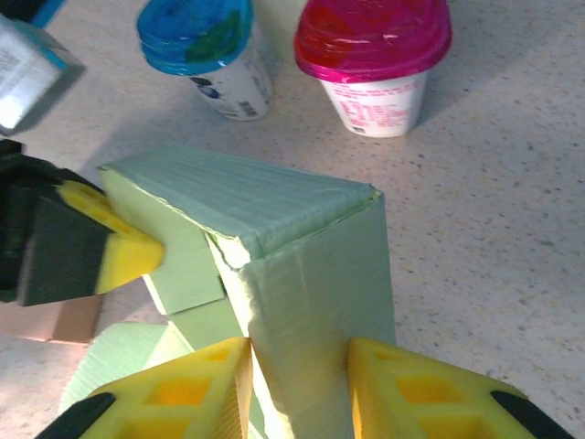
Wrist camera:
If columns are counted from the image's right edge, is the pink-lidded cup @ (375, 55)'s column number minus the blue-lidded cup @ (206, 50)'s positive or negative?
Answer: Negative
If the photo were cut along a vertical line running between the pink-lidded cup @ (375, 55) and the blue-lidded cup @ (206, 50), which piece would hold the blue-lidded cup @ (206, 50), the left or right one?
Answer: Left
